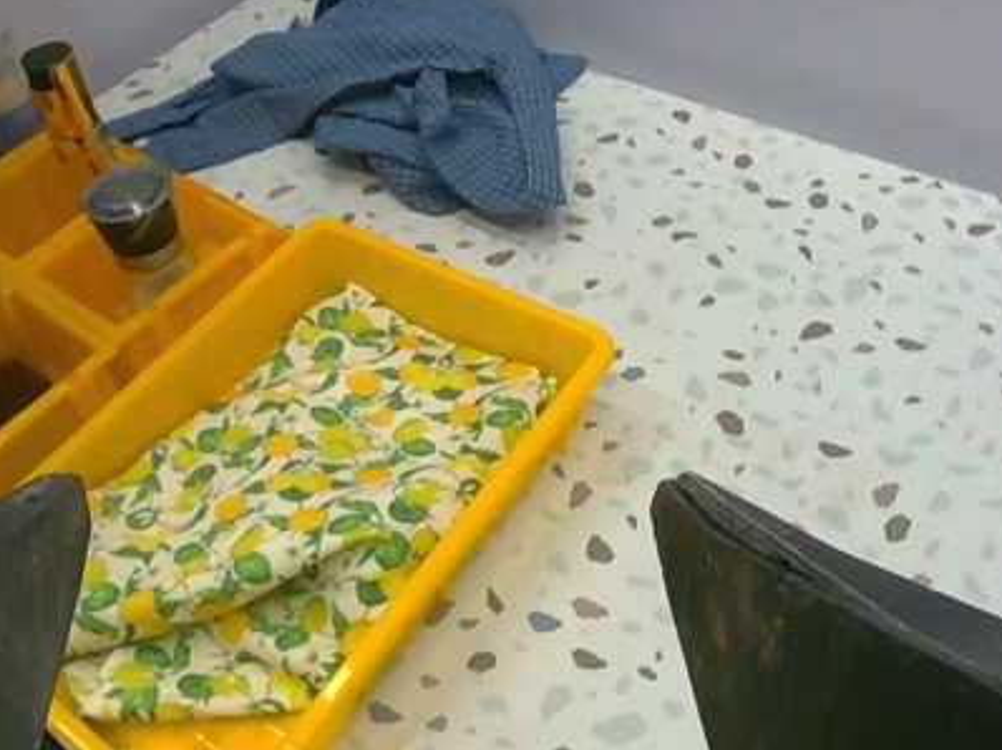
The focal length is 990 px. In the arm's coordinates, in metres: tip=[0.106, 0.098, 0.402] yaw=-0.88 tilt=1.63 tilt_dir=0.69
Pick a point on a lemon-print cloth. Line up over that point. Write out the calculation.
Lemon-print cloth: pixel (268, 527)
Spot straight below the gripper: below the image
Gap right in the image ≈ -0.110 m
Gap up in the image ≈ 0.220 m
Image right, in the arm's axes = (cos(yaw), sin(yaw)) = (cos(-0.88), sin(-0.88)) = (0.637, -0.771)
Image up, in the arm's axes = (-sin(yaw), cos(yaw)) = (0.771, 0.637)
Move = gap right · image right + gap up · image up = -0.110 · (0.637, -0.771) + 0.220 · (0.771, 0.637) = (0.100, 0.225) m
New position = tip + move = (0.106, 0.098) + (0.100, 0.225) = (0.206, 0.323) m
Length of the move = √(0.100² + 0.225²) = 0.246 m
Already lined up (within 0.02 m)? 0.246 ≥ 0.02, so no
